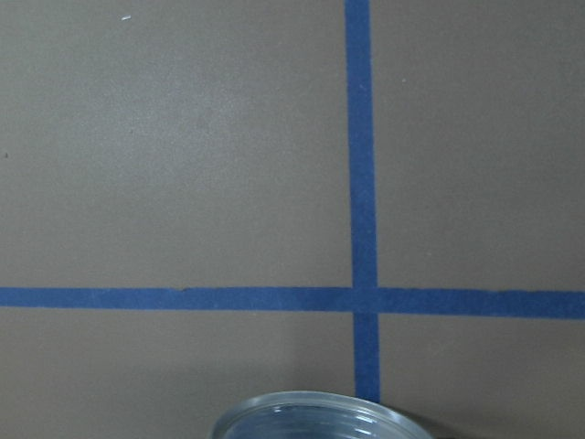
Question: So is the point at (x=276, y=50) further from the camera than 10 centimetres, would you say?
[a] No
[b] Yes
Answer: b

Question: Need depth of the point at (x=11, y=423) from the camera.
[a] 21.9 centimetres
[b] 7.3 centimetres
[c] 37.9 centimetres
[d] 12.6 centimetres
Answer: a

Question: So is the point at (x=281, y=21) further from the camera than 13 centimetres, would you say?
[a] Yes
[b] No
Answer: a

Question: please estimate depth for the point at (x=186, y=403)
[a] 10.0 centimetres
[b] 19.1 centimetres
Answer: b

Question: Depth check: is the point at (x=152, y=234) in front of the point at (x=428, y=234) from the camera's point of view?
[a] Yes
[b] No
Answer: b

